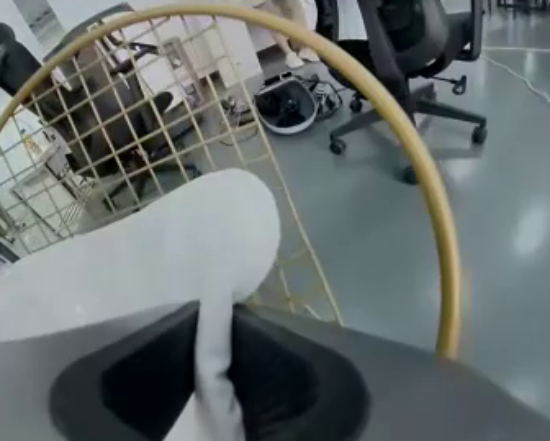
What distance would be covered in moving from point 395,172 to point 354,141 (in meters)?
0.261

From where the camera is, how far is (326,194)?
2.997 feet

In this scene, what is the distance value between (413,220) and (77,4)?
318.3 centimetres

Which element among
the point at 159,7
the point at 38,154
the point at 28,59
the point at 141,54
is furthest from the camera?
the point at 38,154

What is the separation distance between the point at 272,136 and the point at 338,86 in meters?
0.610

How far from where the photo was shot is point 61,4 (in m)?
1.284

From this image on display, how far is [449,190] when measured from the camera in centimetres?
75.0

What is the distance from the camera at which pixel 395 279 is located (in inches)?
25.58

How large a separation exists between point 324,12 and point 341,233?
71.5 cm

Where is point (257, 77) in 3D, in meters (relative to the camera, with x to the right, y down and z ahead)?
(-0.115, -1.287, 2.019)

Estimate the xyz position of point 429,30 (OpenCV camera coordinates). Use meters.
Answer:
(0.418, -0.452, 0.490)

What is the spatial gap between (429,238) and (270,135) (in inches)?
36.09

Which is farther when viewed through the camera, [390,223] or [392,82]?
[390,223]

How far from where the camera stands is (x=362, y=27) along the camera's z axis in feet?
1.802

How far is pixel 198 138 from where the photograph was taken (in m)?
1.520

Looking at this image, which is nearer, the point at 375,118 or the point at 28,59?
the point at 28,59

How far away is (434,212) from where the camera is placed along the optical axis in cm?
13.4

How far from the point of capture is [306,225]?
0.849 metres

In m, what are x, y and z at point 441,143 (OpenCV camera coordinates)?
(0.657, -0.275, 0.883)

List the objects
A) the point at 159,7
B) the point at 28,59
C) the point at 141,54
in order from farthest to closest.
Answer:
the point at 141,54 > the point at 28,59 > the point at 159,7

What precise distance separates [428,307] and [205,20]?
7.799 feet

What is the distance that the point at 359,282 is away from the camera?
675 millimetres
